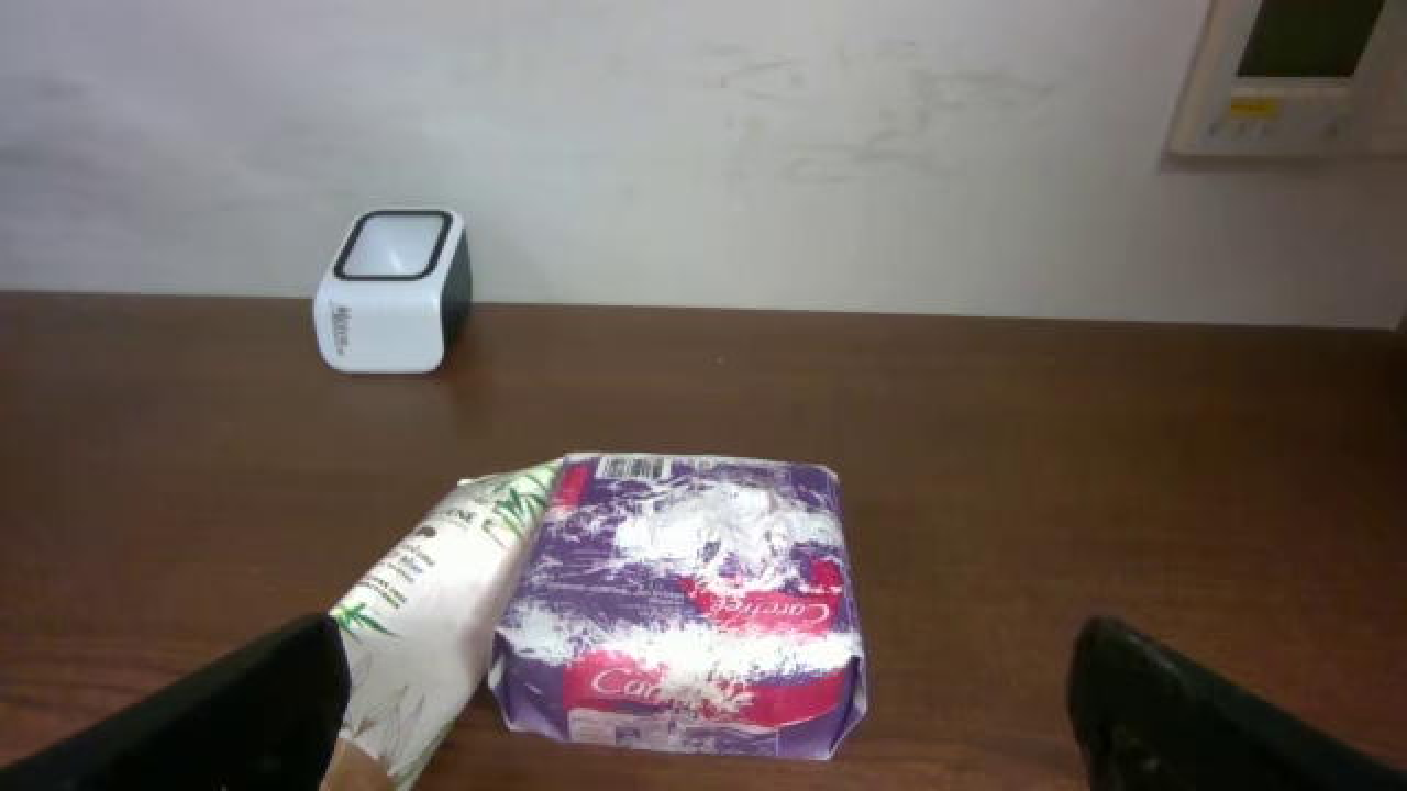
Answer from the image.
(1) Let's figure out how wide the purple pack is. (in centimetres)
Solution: 12.1 centimeters, roughly.
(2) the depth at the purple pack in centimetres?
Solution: 24.1 centimeters or so.
